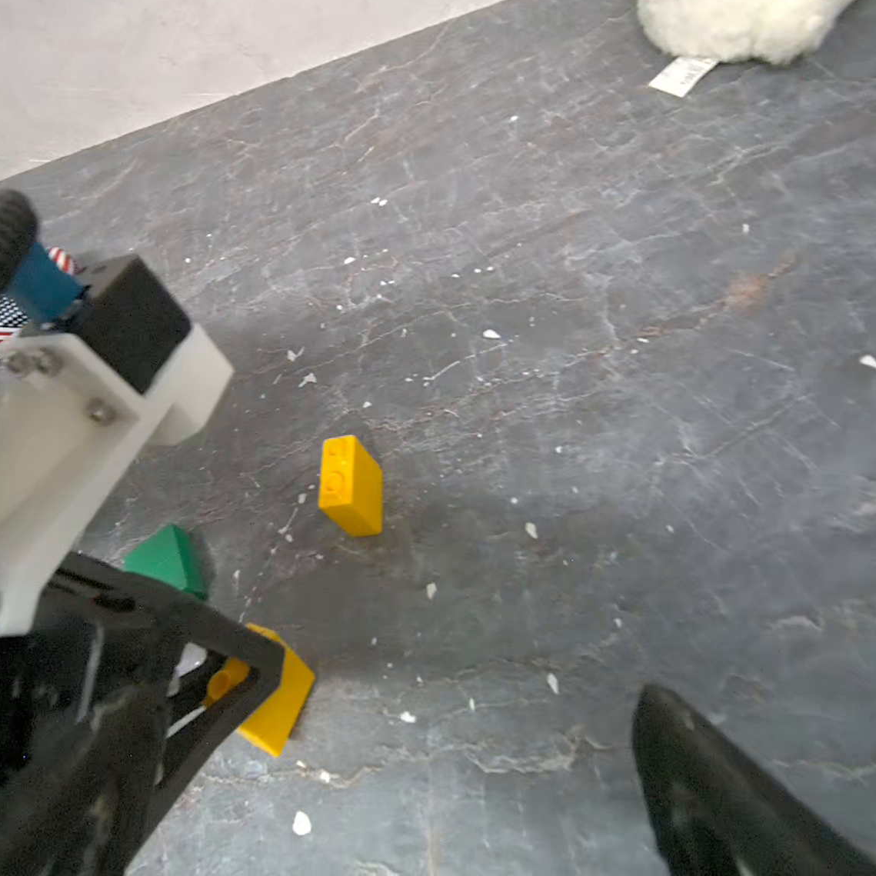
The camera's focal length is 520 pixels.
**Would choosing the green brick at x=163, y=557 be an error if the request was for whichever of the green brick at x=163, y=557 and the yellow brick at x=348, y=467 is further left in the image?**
No

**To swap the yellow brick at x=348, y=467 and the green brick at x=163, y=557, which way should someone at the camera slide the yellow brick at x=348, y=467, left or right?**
Left

